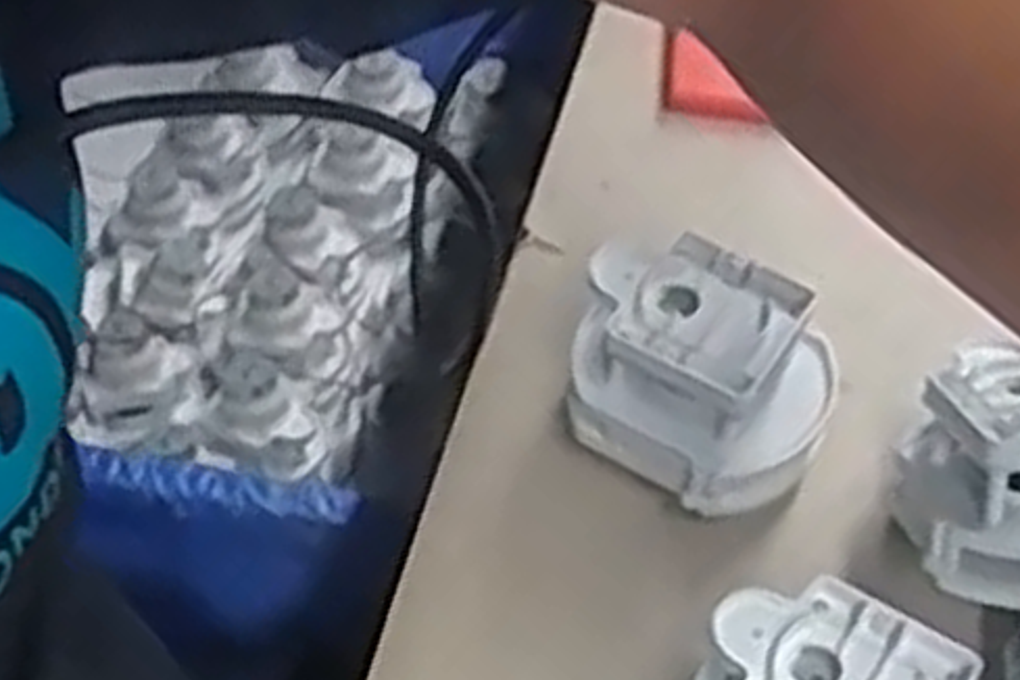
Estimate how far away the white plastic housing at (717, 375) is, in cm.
45.1
